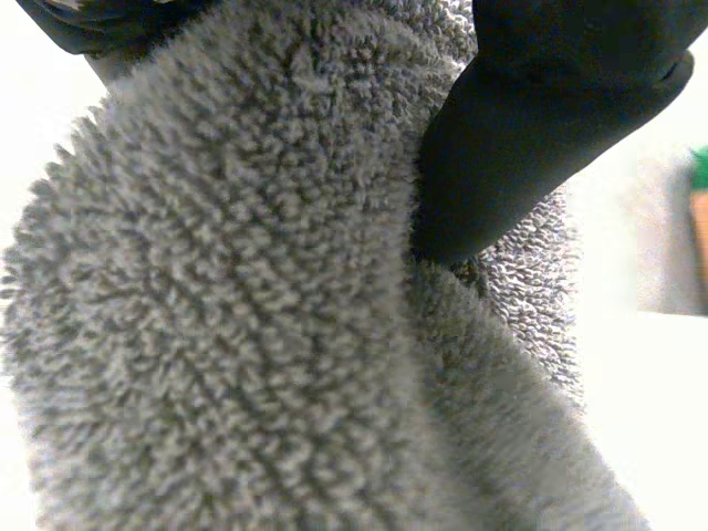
Q1. From where this photo was taken, how far away is point [620, 384]? No need to be exact.
A1. 61 centimetres

